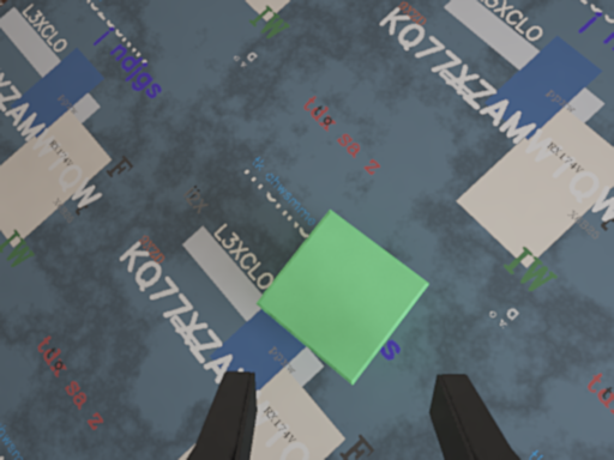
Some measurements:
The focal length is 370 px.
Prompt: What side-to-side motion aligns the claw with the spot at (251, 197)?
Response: 38 mm to the left, roughly.

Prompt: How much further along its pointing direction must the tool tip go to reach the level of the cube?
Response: 31 mm forward.

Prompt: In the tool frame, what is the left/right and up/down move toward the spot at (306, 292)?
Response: The offset is 11 mm to the left and 10 mm up.

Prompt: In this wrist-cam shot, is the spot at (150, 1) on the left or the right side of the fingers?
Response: Hmm, left.

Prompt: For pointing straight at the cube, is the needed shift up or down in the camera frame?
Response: Needs to go up.

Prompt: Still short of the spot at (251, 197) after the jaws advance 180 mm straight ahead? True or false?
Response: false

